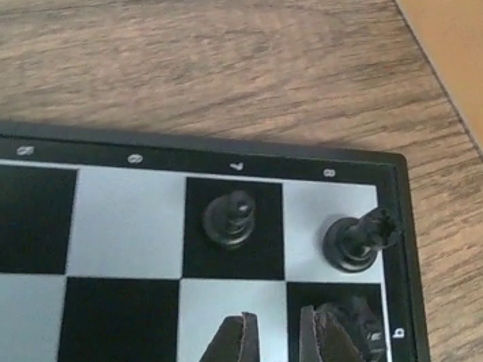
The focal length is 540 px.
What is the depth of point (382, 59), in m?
0.224
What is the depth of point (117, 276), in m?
0.150
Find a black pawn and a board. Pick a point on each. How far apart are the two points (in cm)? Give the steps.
Black pawn: at (227, 217), depth ≈ 15.7 cm
Board: at (34, 287), depth ≈ 14.3 cm
Difference in the image plane ≈ 5.4 cm
Depth difference = 15.7 - 14.3 = 1.4 cm
Straight-line distance = √(difference in the image plane² + depth difference²) = √(5.4² + 1.4²) = 5.6 cm
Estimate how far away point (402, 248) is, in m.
0.177
